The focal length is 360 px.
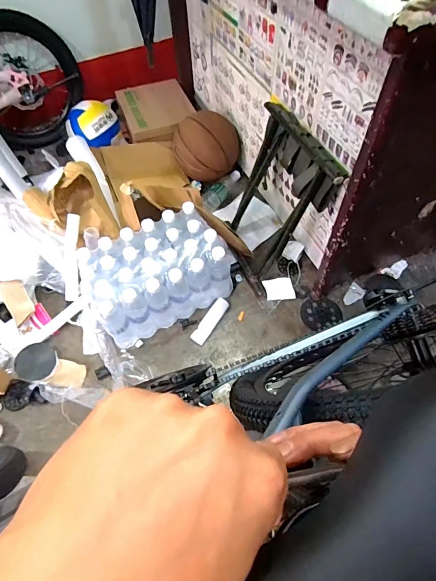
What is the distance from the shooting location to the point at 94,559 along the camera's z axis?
0.114 metres

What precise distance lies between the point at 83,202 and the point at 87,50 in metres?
0.745

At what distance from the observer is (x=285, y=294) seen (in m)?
1.105

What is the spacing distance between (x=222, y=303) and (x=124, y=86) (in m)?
1.124

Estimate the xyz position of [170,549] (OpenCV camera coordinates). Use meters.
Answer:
(-0.016, 0.085, 0.119)

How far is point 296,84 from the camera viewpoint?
88.2 centimetres

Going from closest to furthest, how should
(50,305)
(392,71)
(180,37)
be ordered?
(392,71) < (50,305) < (180,37)

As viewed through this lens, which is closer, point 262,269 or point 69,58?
point 262,269

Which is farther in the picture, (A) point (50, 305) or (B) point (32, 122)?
(B) point (32, 122)

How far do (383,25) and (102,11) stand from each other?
1.380 metres

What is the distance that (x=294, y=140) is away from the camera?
0.914 meters

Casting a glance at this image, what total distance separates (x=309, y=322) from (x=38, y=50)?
1416mm

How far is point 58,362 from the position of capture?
101.8cm

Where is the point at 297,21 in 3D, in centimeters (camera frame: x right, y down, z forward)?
(17.4, -58.7, 79.3)

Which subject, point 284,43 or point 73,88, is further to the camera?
point 73,88

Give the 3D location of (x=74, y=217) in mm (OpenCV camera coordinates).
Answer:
(-409, -210, 1038)

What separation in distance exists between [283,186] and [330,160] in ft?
1.009

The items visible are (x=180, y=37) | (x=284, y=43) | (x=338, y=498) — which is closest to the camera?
(x=338, y=498)

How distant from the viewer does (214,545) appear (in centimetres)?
12.3

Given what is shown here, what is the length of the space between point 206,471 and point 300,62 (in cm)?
93.6

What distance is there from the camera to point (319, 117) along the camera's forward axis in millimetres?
846

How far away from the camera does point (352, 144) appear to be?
2.553 feet

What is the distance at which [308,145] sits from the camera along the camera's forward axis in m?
0.862
